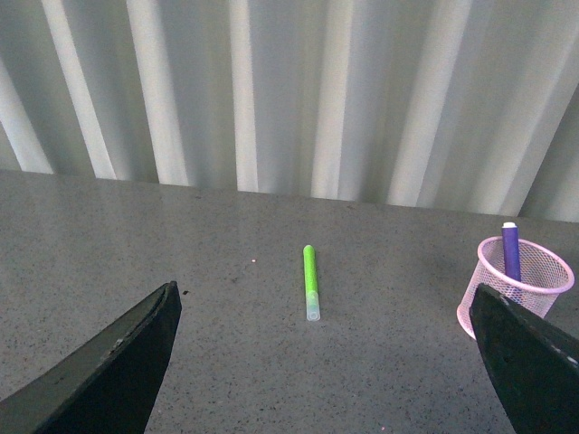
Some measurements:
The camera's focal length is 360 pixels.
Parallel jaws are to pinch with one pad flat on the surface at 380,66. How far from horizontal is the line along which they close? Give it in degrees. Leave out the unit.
2
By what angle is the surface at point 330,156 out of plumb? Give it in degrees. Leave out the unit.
6
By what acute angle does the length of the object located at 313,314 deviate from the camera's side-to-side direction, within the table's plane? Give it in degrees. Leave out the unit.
90
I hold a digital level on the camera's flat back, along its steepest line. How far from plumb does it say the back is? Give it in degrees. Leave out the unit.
31
